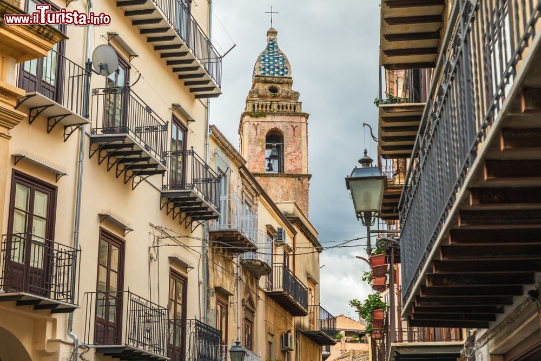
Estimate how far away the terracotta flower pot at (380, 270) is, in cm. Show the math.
Edges: (371, 271), (387, 271)
True size ~ 32.5 cm
Size in pixels = 387 - 371 = 16 px
Focal length ~ 880 px
Distance from the camera = focal length * true size / size in pixels = 880 * 32.5 / 16 = 1787.5 cm
